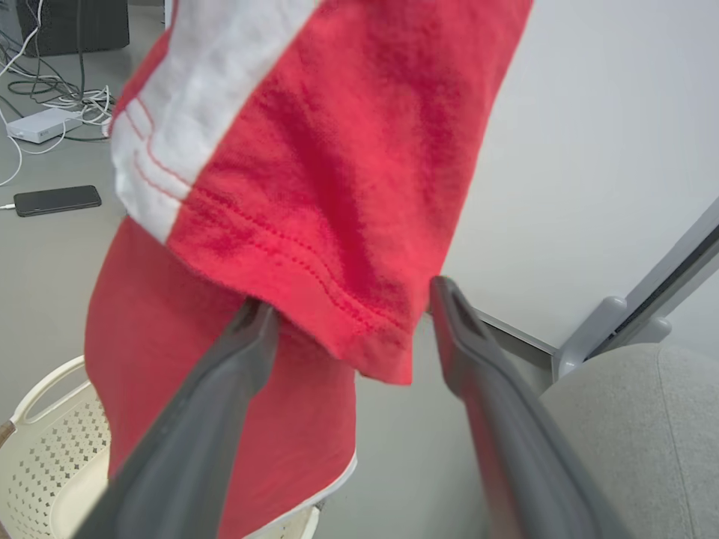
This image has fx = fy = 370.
- farther from camera (point (x=414, y=493) vs the basket at (x=34, y=465)): Point (x=414, y=493).
- front-most of point (x=714, y=188), point (x=73, y=213): Point (x=714, y=188).
- point (x=8, y=343) camera depth: 534 millimeters.
- range to point (x=2, y=222): 707 millimeters.
- range to point (x=22, y=93): 1119 millimeters.
- sensor-to-point (x=594, y=156) distance: 541 millimeters.
